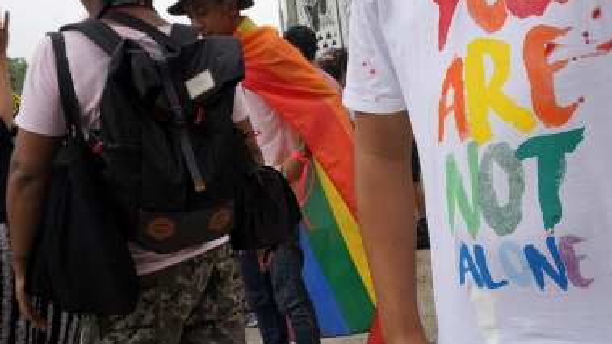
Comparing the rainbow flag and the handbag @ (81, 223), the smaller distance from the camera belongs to the handbag.
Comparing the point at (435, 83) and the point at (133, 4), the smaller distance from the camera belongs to the point at (435, 83).
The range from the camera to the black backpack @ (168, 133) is 1.55 m.
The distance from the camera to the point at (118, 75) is 1.48 m.
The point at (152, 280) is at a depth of 1.60 m.
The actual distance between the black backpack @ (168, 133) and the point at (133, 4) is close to 0.35 m.
